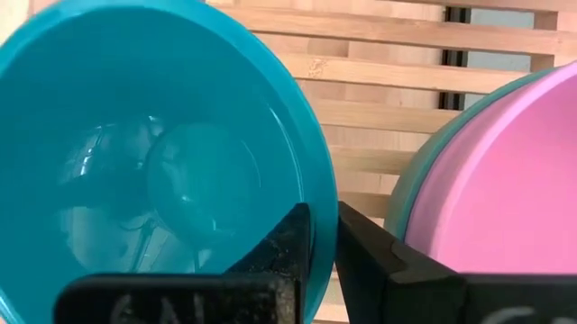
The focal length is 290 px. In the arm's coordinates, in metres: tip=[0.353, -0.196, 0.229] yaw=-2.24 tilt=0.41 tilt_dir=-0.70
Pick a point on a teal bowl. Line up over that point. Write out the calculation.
Teal bowl: at (165, 151)
Going straight down, the gripper lands at: (308, 200)
Error right in the image ~ -0.070 m
Error up in the image ~ 0.025 m
Image right, in the arm's axes = (cos(yaw), sin(yaw)) = (cos(-2.24), sin(-2.24)) = (-0.620, -0.784)
Image up, in the arm's axes = (-sin(yaw), cos(yaw)) = (0.784, -0.620)
Move = error right * image right + error up * image up = -0.070 * (-0.620, -0.784) + 0.025 * (0.784, -0.620) = (0.063, 0.039) m
New position = tip + move = (0.353, -0.196) + (0.063, 0.039) = (0.416, -0.157) m
Distance to move = sqrt(0.063**2 + 0.039**2) = 0.074 m
Already lined up (within 0.02 m)? 0.074 >= 0.02, so no
